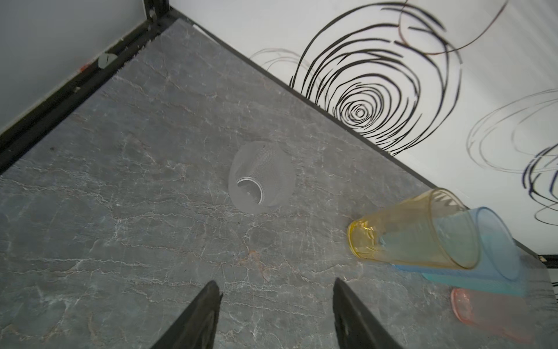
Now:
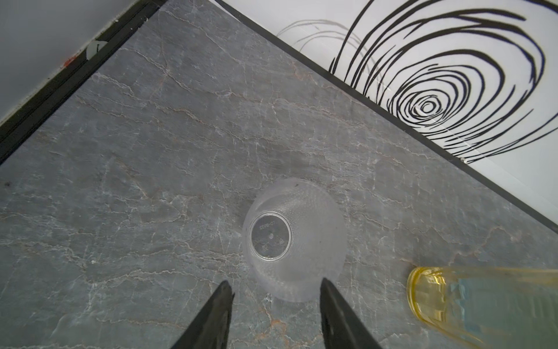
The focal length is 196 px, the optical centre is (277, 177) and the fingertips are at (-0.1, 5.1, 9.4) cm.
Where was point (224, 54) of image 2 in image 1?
[211, 68]
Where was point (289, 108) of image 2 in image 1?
[259, 108]
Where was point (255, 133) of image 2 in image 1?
[235, 124]
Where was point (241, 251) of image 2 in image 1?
[226, 203]
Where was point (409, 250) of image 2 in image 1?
[348, 209]
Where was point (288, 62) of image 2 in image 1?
[258, 77]
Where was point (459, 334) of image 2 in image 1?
[383, 259]
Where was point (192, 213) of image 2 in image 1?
[189, 176]
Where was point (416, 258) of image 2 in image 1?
[353, 215]
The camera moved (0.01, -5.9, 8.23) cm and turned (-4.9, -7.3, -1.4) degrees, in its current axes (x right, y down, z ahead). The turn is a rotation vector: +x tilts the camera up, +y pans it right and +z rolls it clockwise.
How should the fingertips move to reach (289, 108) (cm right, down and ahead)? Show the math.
In image 1: (259, 108)
Lens distortion: small, but non-square pixels can throw off triangulation
Depth by eye ≈ 25.2 cm
Right of the camera ≈ 1.5 cm
Down from the camera ≈ -8.3 cm
From the fingertips = (right, down, depth) - fingertips = (1.5, -8.3, 25.2) - (-0.1, 5.1, 9.4) = (1.6, -13.4, 15.8) cm
Between the fingers? no
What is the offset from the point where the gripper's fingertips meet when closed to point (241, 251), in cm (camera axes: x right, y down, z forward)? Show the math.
In image 1: (226, 203)
Lens distortion: small
With the camera's turn undone = (226, 203) rotated by (4.9, 7.3, 1.4) degrees = (252, 185)
Shift in y = 185 - 251 = -66 px
Pixels from centre = 185 - 177 = 8 px
Depth = (focal length × move down - pixels from centre × move ahead) / shift = (196 × (-5.9) - 8 × 8.23) / (-66) = (-1156.4 - 65.84) / (-66) = -1222.24 / (-66) = 18.5 cm
Right of the camera ≈ -3.4 cm
Down from the camera ≈ 6.6 cm
From the fingertips = (right, down, depth) - fingertips = (-3.4, 6.6, 18.5) - (-0.1, 5.1, 9.4) = (-3.3, 1.5, 9.1) cm
Between the fingers? no
